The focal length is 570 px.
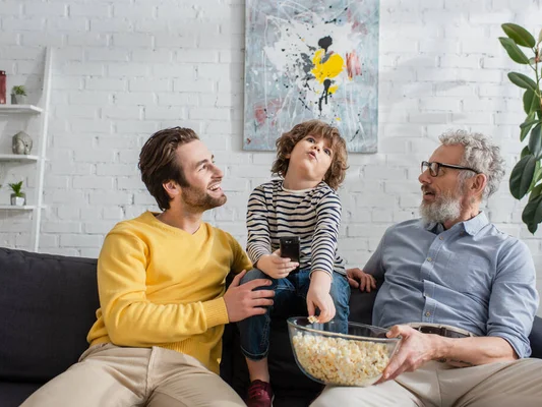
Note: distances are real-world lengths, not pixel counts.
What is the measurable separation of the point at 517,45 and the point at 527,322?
221cm

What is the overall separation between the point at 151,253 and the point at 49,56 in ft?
7.89

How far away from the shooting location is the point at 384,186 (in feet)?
11.9

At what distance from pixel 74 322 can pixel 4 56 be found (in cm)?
250

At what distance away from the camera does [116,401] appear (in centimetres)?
151

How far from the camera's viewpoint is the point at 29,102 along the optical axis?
3.70 meters

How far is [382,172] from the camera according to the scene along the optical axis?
363 cm

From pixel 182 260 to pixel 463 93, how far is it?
253 centimetres

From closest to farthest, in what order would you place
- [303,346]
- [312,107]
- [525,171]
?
[303,346] → [525,171] → [312,107]

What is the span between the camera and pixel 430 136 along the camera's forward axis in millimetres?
3625

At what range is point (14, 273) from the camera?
1.88 metres

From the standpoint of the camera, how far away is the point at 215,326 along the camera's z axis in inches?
68.7

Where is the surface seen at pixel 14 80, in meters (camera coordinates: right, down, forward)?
(-1.63, -0.78, 3.69)

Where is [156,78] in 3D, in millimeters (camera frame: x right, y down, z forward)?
(-723, -785, 3634)

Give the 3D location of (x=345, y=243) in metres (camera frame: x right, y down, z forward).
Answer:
(0.47, 0.25, 3.59)

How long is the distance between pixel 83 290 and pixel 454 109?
2.64m

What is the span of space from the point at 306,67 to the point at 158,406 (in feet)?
8.32

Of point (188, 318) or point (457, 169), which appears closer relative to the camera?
point (188, 318)

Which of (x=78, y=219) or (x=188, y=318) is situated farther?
(x=78, y=219)

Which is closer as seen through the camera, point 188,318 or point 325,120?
point 188,318

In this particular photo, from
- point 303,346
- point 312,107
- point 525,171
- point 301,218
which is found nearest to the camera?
point 303,346

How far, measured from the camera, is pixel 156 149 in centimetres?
189

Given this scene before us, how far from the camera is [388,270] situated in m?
2.03
